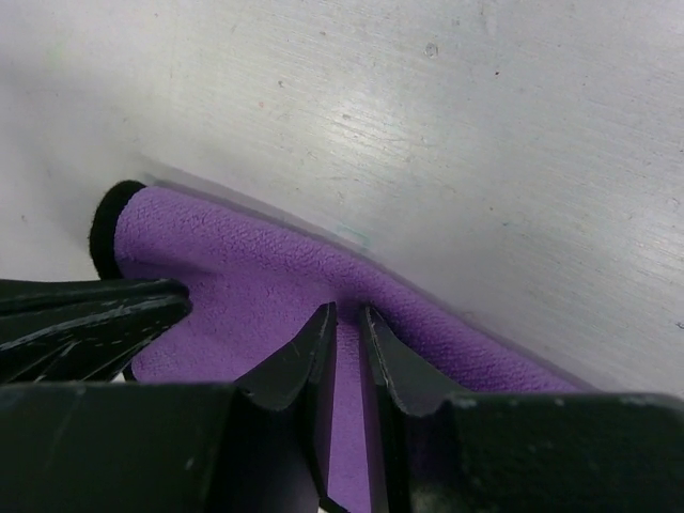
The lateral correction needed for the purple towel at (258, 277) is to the left.
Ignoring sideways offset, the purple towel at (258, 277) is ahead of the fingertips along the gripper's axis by 17 millimetres.
